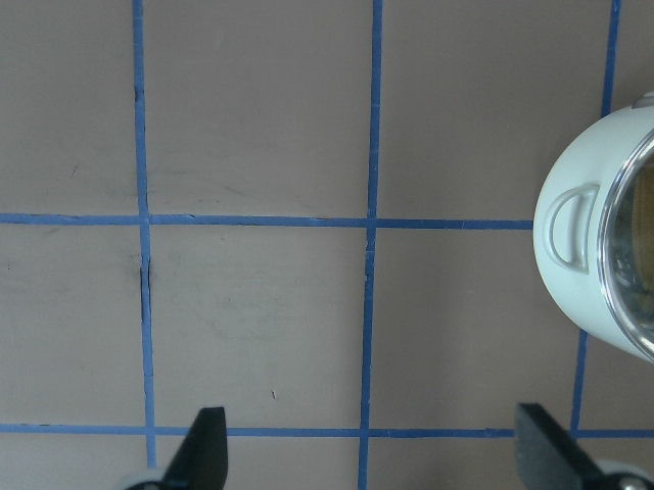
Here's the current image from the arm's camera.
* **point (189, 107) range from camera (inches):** 19
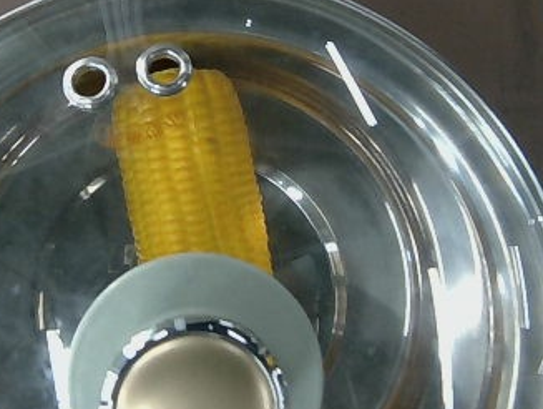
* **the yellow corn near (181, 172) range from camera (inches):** 11
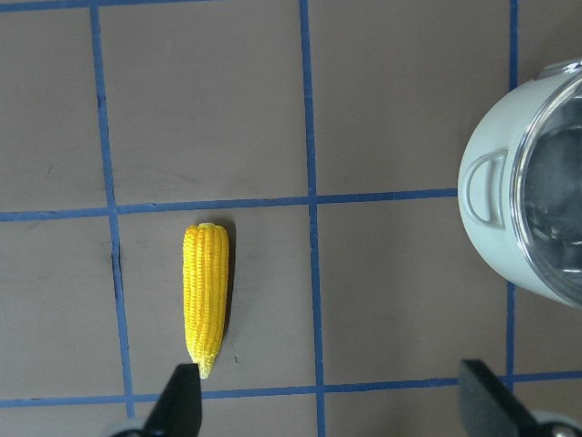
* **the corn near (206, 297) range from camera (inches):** 19
